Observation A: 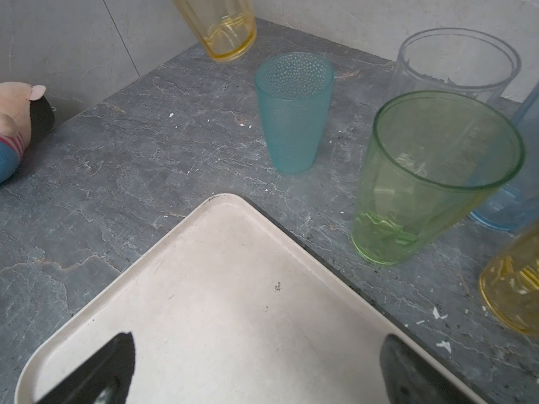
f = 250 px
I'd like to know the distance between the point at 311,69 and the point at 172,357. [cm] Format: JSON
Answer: {"answer_cm": 30.0}
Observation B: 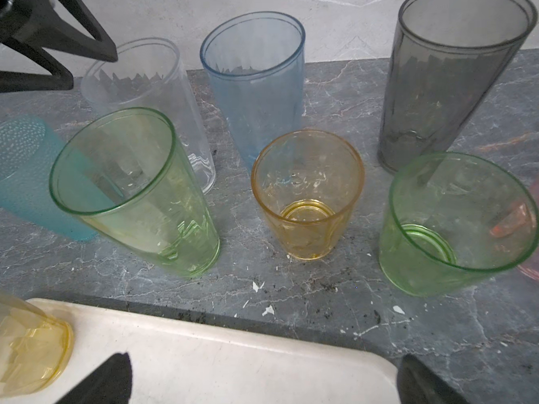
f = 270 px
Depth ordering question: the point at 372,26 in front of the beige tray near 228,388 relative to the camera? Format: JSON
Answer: {"answer": false}
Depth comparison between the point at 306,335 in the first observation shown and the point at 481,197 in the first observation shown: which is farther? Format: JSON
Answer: {"answer": "point at 306,335 in the first observation shown"}
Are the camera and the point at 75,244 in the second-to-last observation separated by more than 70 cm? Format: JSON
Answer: {"answer": false}
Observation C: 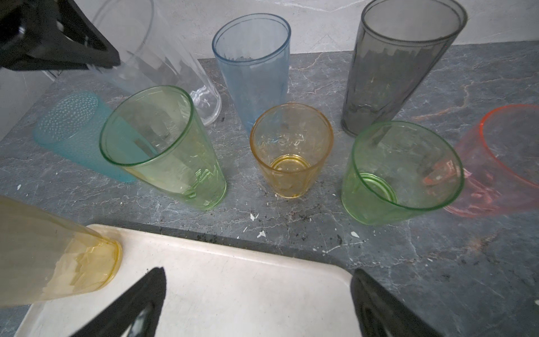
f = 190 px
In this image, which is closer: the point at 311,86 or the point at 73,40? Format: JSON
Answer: {"answer": "point at 73,40"}
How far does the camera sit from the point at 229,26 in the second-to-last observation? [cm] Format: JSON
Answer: {"answer_cm": 23.6}
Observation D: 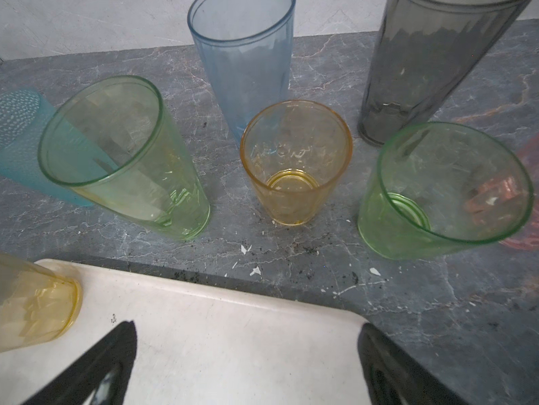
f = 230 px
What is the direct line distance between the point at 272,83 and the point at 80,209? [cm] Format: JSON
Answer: {"answer_cm": 27.8}
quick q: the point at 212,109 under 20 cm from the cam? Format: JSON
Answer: {"answer": false}
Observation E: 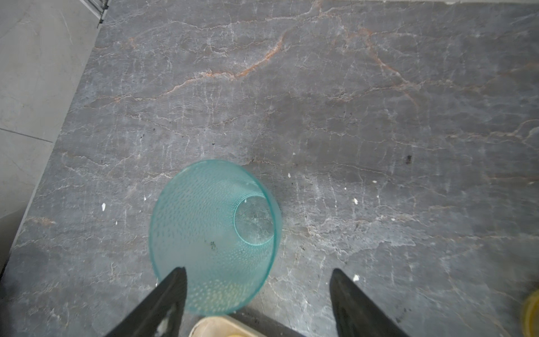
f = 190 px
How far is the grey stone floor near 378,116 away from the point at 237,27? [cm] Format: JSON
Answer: {"answer_cm": 21.7}
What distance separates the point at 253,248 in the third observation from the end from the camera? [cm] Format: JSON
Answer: {"answer_cm": 23.3}
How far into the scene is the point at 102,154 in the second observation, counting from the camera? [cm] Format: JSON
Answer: {"answer_cm": 19.7}
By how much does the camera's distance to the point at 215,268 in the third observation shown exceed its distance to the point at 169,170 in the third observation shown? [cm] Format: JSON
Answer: {"answer_cm": 7.0}
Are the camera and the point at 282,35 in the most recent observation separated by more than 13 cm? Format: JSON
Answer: {"answer": true}
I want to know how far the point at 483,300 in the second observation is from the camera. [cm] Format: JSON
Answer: {"answer_cm": 22.3}
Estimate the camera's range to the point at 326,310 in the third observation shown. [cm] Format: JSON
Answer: {"answer_cm": 19.2}
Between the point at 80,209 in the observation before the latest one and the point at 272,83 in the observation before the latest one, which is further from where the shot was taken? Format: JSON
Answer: {"answer": "point at 80,209 in the observation before the latest one"}
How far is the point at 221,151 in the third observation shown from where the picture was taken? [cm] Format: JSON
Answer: {"answer_cm": 30.8}
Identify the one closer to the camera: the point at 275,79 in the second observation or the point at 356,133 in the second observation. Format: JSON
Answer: {"answer": "point at 275,79 in the second observation"}
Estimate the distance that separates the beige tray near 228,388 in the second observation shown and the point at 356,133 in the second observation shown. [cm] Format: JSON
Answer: {"answer_cm": 28.7}
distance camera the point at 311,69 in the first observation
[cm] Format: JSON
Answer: {"answer_cm": 27.0}
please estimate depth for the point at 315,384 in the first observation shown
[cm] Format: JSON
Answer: {"answer_cm": 21.1}
